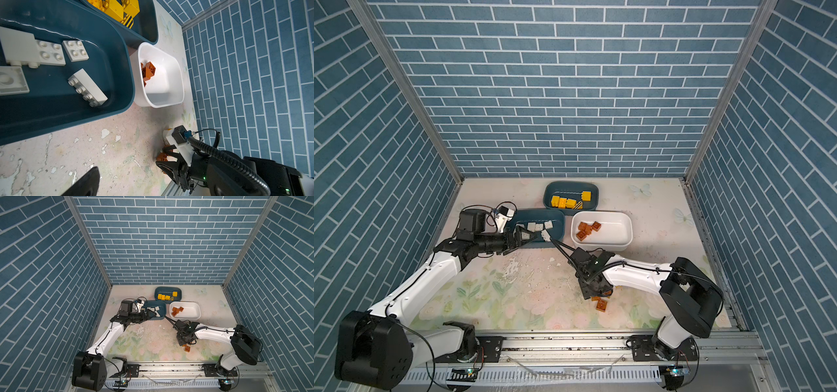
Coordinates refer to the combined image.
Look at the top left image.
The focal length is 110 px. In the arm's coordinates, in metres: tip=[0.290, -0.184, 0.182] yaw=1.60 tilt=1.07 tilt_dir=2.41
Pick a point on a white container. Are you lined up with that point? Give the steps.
White container: at (166, 88)
Spot straight below the gripper: (76, 151)
Offset right in the picture ≈ 0.300 m
Offset up in the picture ≈ 0.199 m
Picture right, in the arm's axes = (cos(yaw), sin(yaw)) = (cos(1.60), sin(1.60)) = (-0.029, 1.000)
Picture up, in the arm's axes = (-sin(yaw), cos(yaw)) = (-1.000, -0.029)
Move = offset right × picture right + offset up × picture up = 0.300 × (-0.029, 1.000) + 0.199 × (-1.000, -0.029) = (-0.208, 0.294) m
New position = tip + move = (0.290, -0.184) + (-0.208, 0.294) = (0.082, 0.110) m
Distance to move = √((-0.208)² + 0.294²) = 0.360 m
Lined up (within 0.02 m)? 0.360 ≥ 0.02, so no
